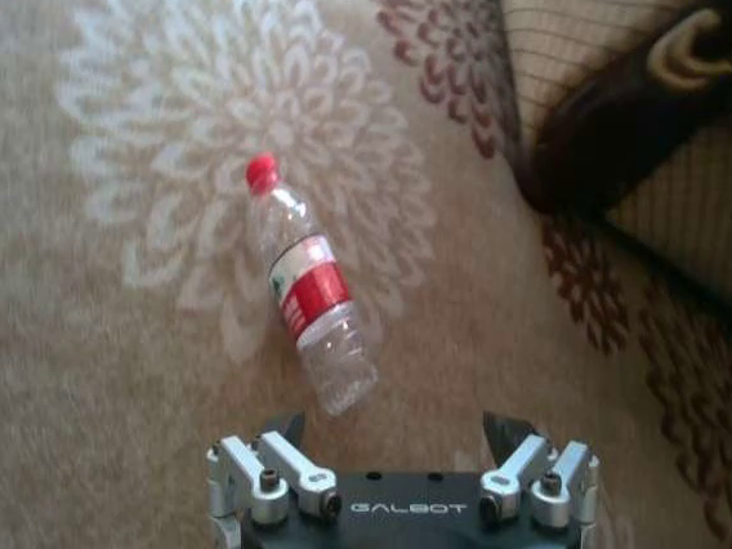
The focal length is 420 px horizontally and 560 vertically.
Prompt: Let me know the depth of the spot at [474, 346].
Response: 0.517 m, roughly.

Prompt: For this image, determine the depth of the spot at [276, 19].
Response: Roughly 0.575 m from the viewpoint.

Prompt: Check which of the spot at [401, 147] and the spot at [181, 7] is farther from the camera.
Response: My answer is the spot at [401, 147].

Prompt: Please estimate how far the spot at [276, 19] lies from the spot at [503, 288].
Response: It's about 0.417 m.

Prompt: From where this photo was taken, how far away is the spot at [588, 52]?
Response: About 0.575 m from the camera.

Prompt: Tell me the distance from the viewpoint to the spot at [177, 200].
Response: Roughly 0.405 m.

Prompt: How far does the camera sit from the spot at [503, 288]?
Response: I'd say 0.588 m.

